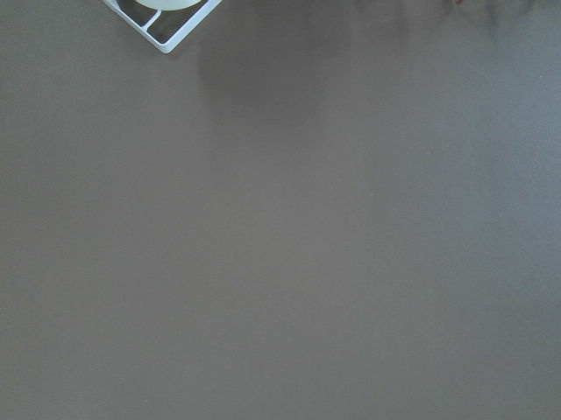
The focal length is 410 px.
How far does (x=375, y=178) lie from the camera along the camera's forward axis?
1.211 feet

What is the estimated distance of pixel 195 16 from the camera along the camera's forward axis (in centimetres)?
37.4

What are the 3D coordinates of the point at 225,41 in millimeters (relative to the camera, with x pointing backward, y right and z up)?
(-379, -51, 159)

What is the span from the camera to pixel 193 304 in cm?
34.8

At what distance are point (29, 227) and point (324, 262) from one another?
0.257 meters

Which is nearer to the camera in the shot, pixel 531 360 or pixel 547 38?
pixel 531 360

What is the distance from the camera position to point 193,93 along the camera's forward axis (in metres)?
0.371

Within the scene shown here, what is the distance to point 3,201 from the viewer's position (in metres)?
0.351

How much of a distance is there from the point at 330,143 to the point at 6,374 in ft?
1.104

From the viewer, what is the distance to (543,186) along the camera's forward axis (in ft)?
1.230

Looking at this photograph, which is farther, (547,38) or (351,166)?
(547,38)

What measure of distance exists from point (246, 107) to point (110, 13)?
0.508 ft

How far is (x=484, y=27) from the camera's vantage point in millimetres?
392

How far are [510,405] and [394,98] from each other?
0.951 ft

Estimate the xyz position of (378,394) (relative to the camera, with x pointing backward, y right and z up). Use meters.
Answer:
(-0.346, 0.083, -0.155)

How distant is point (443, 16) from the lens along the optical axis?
392mm

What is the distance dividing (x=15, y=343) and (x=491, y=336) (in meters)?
0.405

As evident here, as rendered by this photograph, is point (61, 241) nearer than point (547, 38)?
Yes

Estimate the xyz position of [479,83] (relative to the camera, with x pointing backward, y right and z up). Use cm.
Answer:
(-38.5, 18.8, 12.2)

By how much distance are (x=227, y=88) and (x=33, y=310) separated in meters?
0.254

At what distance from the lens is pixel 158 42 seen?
0.363 metres

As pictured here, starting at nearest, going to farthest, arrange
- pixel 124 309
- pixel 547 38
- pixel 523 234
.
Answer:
1. pixel 124 309
2. pixel 523 234
3. pixel 547 38

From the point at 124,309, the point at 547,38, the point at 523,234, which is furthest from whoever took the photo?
the point at 547,38
